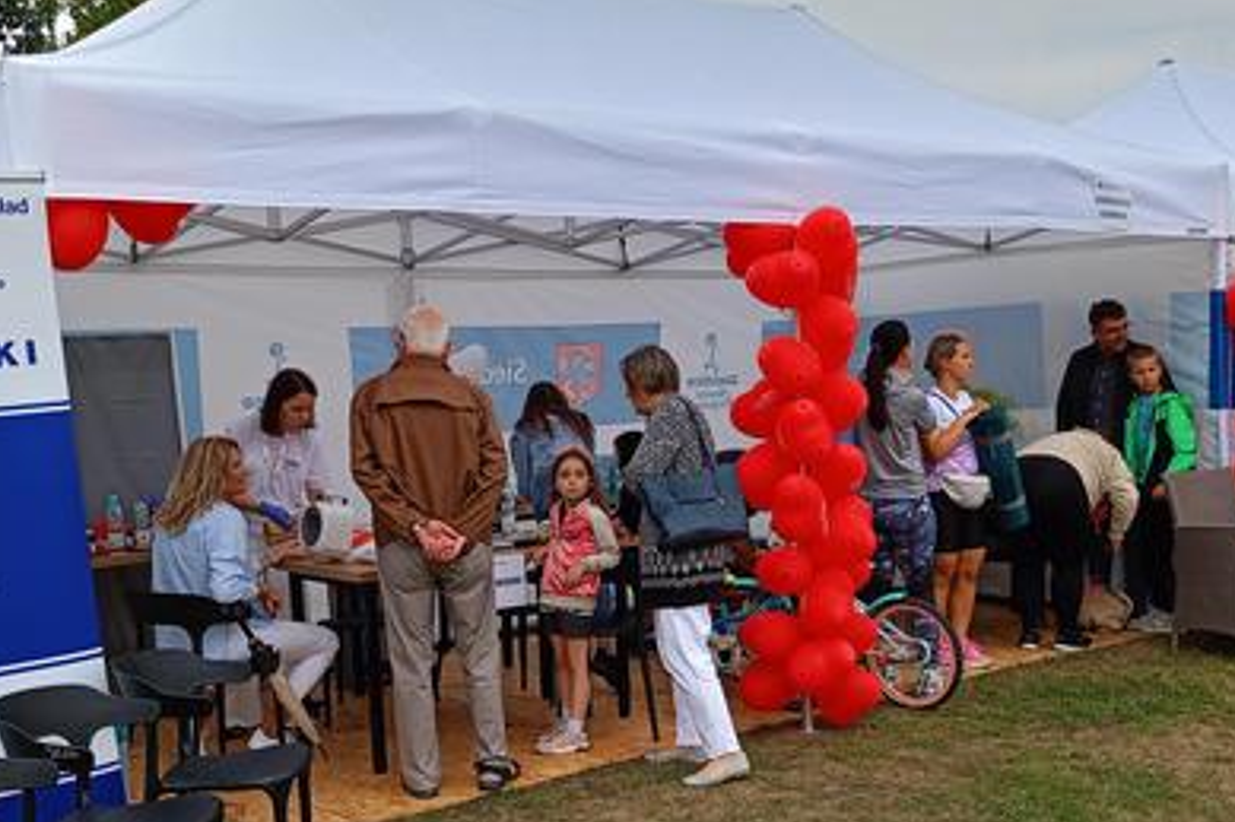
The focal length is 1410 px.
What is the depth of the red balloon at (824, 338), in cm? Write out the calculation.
Endpoints: (827, 296), (828, 369)
Actual size: about 26.4 cm
Apparent size = sqrt((828 - 827)^2 + (369 - 296)^2) = 73 px
Depth = focal length * actual size / apparent size = 1410 * 26.4 / 73 = 509.9 cm
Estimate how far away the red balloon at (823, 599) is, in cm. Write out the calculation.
Endpoints: (827, 571), (827, 635)
Actual size: about 23.6 cm
Apparent size = 635 - 571 = 64 px
Depth = focal length * actual size / apparent size = 1410 * 23.6 / 64 = 519.9 cm
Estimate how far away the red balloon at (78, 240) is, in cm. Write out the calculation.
Endpoints: (76, 199), (76, 272)
Actual size: about 20.8 cm
Apparent size = 272 - 199 = 73 px
Depth = focal length * actual size / apparent size = 1410 * 20.8 / 73 = 401.8 cm
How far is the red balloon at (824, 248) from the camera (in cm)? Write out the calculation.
Endpoints: (809, 212), (854, 300)
Actual size: about 35.8 cm
Apparent size = sqrt((854 - 809)^2 + (300 - 212)^2) = 99 px
Depth = focal length * actual size / apparent size = 1410 * 35.8 / 99 = 509.9 cm
